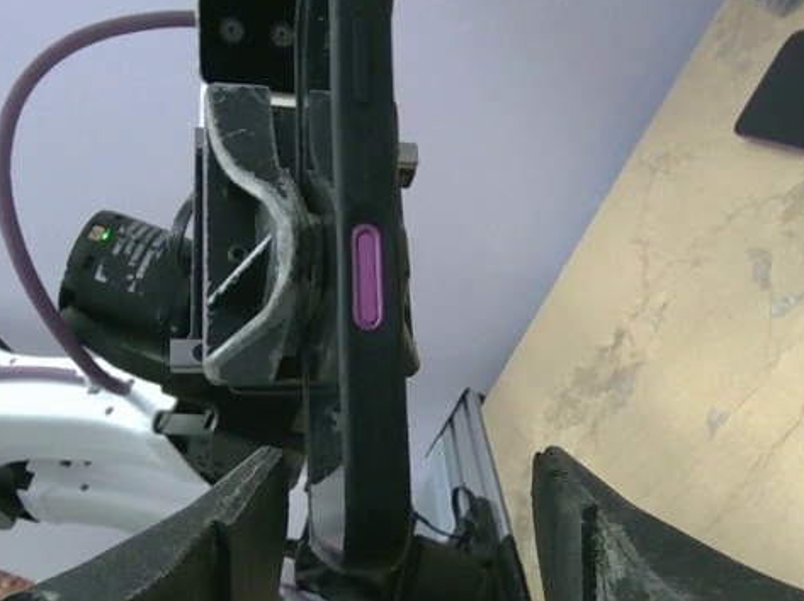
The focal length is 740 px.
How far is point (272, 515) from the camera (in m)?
0.130
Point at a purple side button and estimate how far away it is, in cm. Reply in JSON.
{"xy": [369, 275], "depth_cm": 13.0}
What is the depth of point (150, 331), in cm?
31.0
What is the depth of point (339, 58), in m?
0.134
